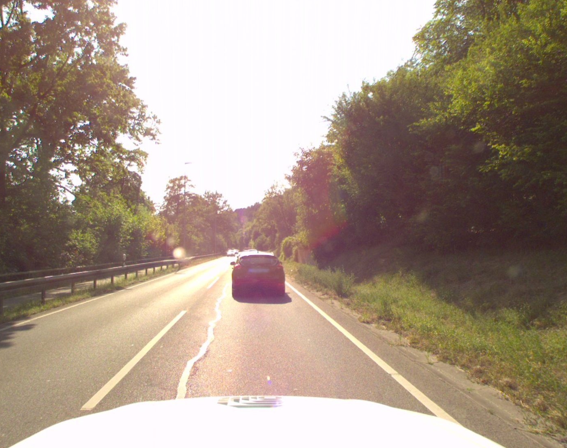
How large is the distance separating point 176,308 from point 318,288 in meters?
6.34

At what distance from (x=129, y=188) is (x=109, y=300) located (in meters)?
38.8

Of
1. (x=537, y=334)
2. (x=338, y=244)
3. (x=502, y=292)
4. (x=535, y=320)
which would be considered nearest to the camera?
(x=537, y=334)

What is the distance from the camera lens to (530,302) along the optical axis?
7.35 metres

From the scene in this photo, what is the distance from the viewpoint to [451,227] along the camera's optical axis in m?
13.6

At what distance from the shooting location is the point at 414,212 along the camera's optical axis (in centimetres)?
1520

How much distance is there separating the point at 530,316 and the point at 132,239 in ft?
86.0

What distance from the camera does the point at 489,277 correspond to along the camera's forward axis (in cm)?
924

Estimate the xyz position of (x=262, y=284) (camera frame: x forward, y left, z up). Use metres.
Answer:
(12.31, 0.71, -1.88)

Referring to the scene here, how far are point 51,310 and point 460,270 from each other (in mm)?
10670

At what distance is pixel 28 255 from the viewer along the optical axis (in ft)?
50.1

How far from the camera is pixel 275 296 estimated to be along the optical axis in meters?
13.0

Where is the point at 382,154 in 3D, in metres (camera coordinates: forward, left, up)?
(14.03, -3.28, 2.30)

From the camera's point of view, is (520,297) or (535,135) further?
(535,135)

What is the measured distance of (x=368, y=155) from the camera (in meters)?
16.5

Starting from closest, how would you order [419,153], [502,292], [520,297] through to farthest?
[520,297]
[502,292]
[419,153]

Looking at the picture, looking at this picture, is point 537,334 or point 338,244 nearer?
point 537,334

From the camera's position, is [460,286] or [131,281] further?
[131,281]

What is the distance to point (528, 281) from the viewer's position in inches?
316

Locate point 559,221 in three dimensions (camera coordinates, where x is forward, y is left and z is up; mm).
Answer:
(9806, -6247, 22)

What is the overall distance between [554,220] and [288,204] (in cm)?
5479

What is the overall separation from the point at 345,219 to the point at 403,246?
6979 mm

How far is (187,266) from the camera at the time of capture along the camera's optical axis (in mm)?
34225
